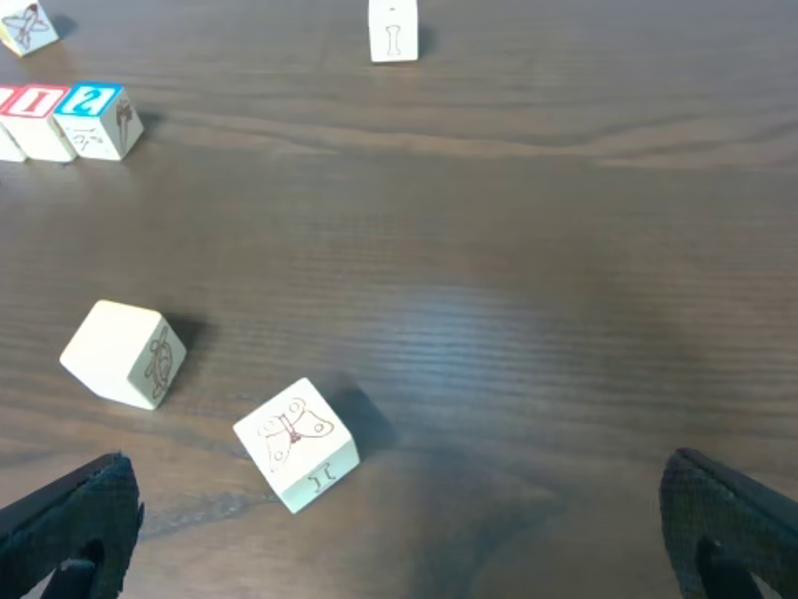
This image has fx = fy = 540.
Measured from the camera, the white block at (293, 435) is 7.1 inches away.
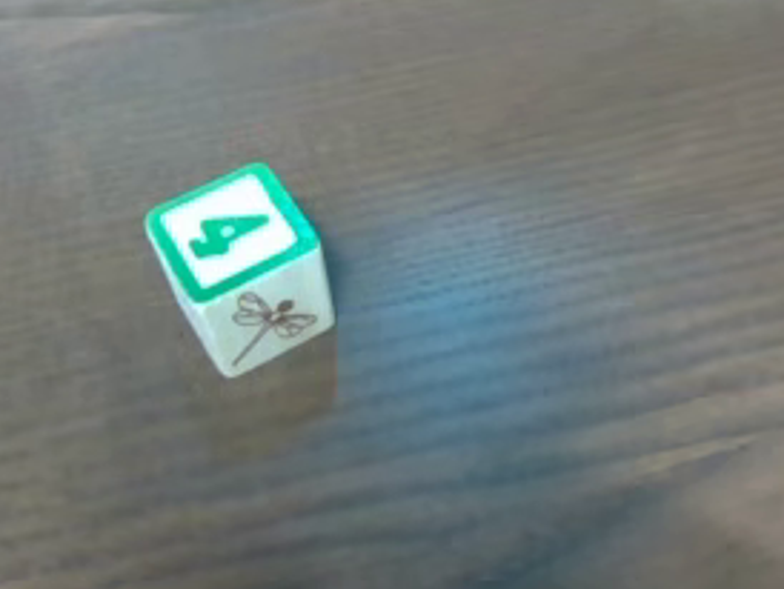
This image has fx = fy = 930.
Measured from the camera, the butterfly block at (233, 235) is 7.8 inches away.
